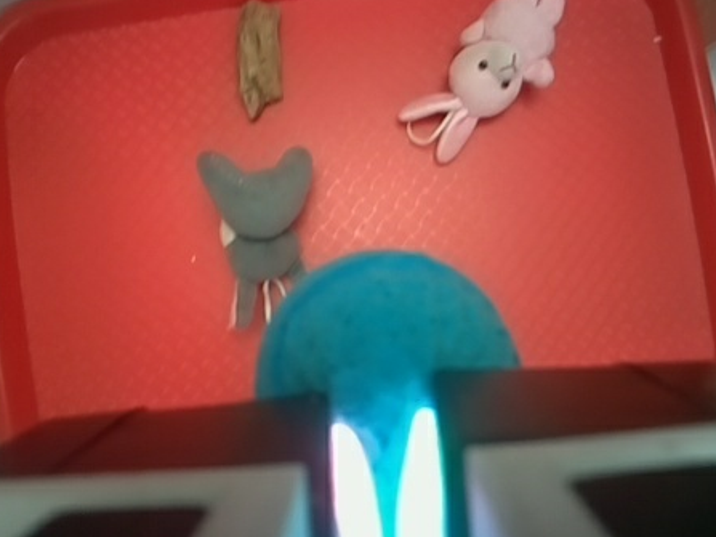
range to the pink plush bunny:
11 inches
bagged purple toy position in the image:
Bagged purple toy not visible
pixel of the grey plush toy:
x=258, y=205
depth to point x=694, y=196:
11 inches
dist point x=159, y=130 to point x=670, y=287:
12 inches
red tray in view:
True
